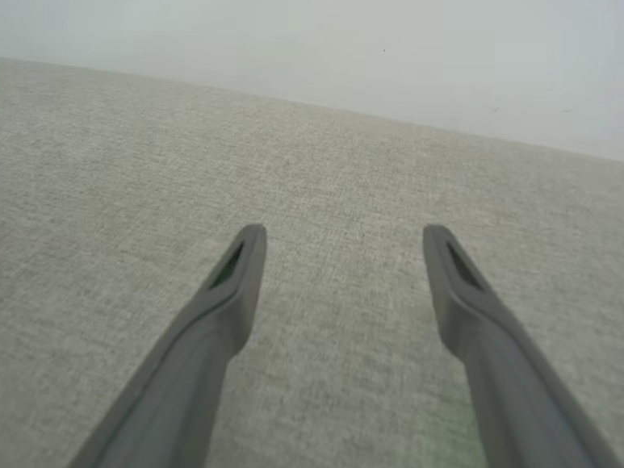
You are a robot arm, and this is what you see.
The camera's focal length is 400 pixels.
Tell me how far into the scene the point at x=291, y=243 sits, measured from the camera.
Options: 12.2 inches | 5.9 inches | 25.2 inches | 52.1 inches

5.9 inches

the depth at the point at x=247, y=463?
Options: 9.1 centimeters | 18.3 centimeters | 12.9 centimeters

9.1 centimeters

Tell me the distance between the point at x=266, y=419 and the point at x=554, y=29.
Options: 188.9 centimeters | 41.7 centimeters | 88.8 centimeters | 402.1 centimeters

41.7 centimeters

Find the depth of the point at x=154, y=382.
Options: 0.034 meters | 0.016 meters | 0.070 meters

0.070 meters

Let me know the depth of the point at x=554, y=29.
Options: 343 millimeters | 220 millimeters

343 millimeters

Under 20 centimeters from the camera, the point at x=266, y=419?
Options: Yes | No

Yes

